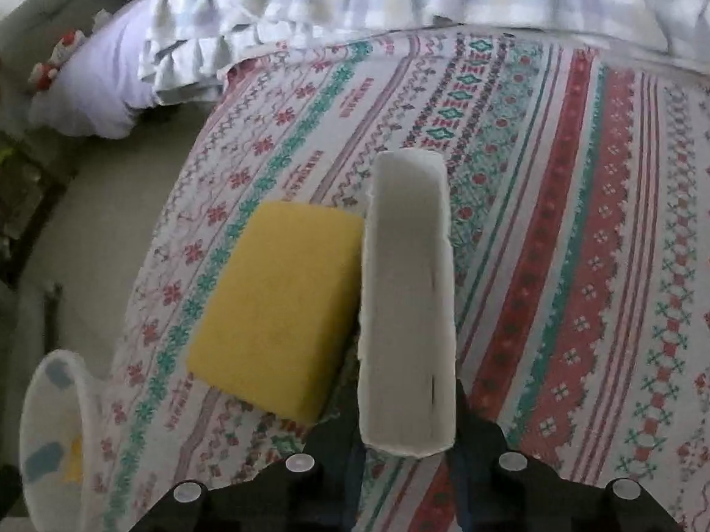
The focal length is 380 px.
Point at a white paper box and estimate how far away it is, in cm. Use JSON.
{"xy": [408, 341], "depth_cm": 9.5}
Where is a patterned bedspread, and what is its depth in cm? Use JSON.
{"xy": [673, 305], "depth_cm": 13.4}
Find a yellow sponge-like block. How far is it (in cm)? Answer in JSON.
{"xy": [276, 325], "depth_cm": 13.6}
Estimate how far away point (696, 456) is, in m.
0.11
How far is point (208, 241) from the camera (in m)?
0.20
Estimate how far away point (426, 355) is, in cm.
9.3
